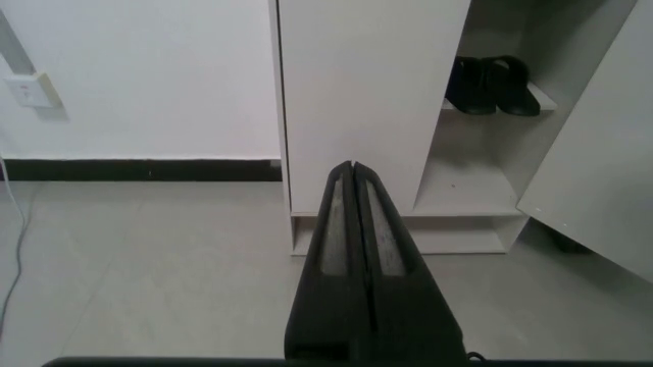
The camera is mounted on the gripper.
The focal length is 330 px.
For this image, is the camera closer to the point at (78, 329) or not, when compared with the point at (149, 216)?
(a) No
(b) Yes
-> b
the depth at the point at (459, 115)?
(a) 0.42 m
(b) 0.85 m
(c) 0.21 m
-> b
From the camera, how far is the point at (127, 165)?
(a) 0.89 m
(b) 1.35 m
(c) 2.05 m
(d) 0.58 m
-> a
Checking: how far is the point at (516, 244) from my camera right now?
(a) 0.81 m
(b) 1.67 m
(c) 0.39 m
(d) 0.19 m
-> a
